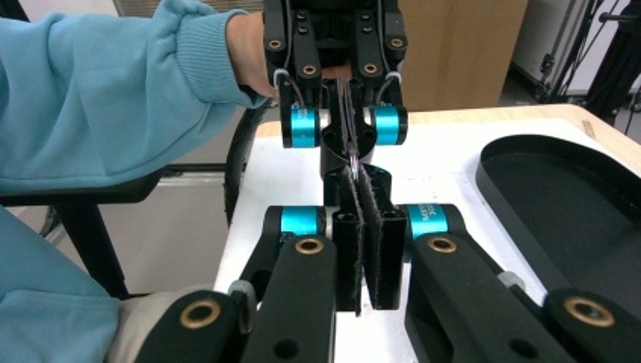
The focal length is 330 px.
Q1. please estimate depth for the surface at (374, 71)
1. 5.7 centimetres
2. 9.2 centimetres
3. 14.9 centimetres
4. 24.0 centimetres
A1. 3

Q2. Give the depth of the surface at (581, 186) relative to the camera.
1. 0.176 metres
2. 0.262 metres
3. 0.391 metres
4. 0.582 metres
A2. 3

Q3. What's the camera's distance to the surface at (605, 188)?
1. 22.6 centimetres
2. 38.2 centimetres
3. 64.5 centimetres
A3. 2

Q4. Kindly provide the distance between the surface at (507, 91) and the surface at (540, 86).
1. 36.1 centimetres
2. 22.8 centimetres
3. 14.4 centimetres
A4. 2

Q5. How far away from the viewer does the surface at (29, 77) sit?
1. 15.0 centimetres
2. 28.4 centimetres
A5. 2

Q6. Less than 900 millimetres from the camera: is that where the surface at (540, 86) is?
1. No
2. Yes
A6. 1

